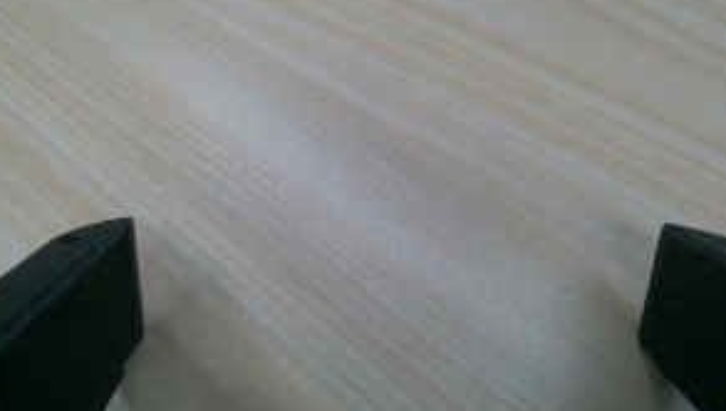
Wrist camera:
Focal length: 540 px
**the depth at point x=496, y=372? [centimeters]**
10.1 cm.

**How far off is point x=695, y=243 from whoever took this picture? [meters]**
0.082 m.

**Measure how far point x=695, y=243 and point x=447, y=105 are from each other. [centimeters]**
6.1 cm.

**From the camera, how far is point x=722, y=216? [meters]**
0.117 m.

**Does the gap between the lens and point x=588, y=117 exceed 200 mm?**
No.

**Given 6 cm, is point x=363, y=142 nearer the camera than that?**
No.

